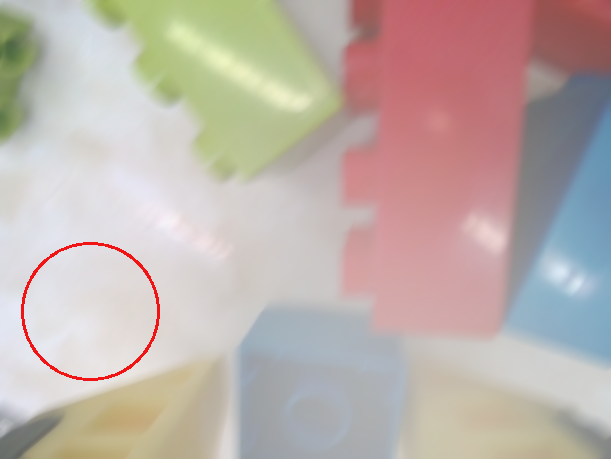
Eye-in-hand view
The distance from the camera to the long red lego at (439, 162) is 53 mm.
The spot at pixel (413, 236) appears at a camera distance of 55 mm.
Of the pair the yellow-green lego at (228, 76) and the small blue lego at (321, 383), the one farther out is the small blue lego.
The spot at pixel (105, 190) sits 94 mm from the camera.
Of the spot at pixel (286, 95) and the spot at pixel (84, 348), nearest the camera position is the spot at pixel (286, 95).
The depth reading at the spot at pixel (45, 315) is 105 mm.
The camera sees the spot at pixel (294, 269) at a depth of 91 mm.
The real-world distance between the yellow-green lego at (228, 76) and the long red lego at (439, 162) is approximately 33 mm.
